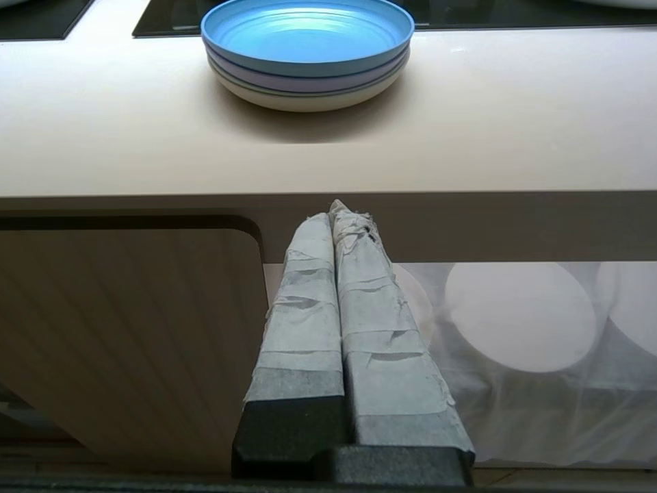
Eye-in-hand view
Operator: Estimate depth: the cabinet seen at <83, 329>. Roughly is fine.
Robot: 47 centimetres.
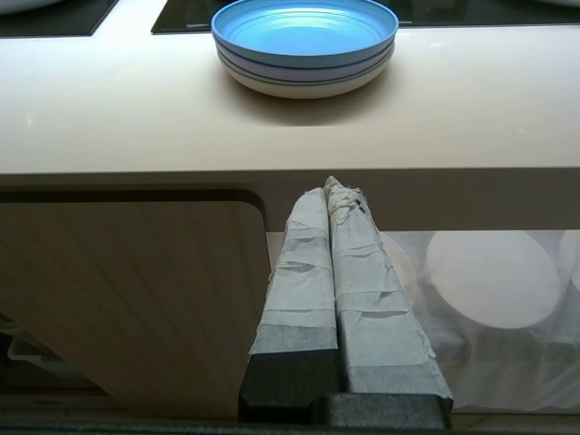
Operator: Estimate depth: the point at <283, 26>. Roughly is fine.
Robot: 46 centimetres.
